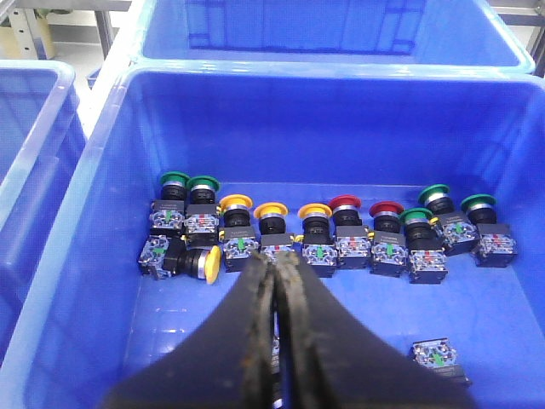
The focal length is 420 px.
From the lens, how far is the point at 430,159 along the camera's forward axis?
0.495 meters

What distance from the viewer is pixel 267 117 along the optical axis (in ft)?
1.446

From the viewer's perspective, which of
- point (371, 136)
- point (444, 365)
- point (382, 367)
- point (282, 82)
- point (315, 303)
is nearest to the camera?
point (382, 367)

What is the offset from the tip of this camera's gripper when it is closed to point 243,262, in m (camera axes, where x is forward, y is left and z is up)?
(0.309, 0.030, -0.044)

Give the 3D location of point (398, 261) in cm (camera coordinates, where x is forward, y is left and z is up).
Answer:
(43.1, -12.9, -7.6)

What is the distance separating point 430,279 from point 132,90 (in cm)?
34.8

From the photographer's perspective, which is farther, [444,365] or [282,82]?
[282,82]

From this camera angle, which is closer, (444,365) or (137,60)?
(444,365)

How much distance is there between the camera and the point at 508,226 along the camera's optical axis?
46.0 centimetres

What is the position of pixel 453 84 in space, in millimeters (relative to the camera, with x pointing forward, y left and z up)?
(418, -178, 101)

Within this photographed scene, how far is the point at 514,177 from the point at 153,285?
0.395 m

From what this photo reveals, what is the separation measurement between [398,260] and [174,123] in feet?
0.892

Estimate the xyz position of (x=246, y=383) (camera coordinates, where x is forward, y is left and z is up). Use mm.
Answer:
(56, 4, -26)

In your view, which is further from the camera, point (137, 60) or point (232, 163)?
point (232, 163)

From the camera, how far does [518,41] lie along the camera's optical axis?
0.480 m

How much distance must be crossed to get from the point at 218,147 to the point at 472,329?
0.317 m

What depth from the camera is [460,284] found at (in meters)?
0.441

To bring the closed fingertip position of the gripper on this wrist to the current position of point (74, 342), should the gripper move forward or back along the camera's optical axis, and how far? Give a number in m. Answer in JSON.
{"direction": "forward", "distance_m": 0.157}

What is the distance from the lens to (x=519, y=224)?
448 mm

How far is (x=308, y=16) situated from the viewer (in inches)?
26.63

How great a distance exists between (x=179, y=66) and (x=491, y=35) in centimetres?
36.7

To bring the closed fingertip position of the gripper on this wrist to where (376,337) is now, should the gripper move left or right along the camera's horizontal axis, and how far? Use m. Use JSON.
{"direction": "right", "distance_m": 0.018}

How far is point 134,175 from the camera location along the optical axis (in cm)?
40.1

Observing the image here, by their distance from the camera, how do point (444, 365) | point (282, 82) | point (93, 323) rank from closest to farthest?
1. point (93, 323)
2. point (444, 365)
3. point (282, 82)

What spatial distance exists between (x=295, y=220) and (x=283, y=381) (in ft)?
1.242

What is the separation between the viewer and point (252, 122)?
0.445 m

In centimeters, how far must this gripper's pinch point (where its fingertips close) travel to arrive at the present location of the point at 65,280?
19.7
